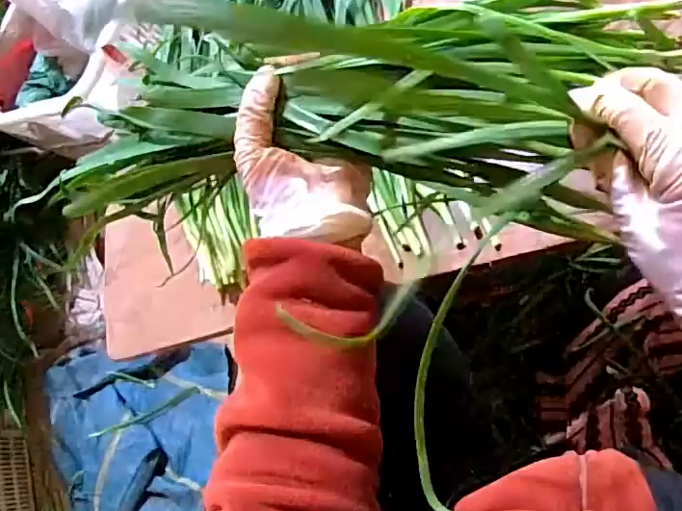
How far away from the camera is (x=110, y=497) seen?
1.014m

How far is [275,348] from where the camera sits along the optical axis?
1.068 ft

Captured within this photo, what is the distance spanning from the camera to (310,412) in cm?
32.2

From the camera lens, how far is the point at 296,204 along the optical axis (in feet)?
1.103

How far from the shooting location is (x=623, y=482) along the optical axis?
0.339 metres

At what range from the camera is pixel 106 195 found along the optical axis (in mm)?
385

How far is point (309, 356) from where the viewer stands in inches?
12.77

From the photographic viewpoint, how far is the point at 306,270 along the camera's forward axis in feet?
1.051
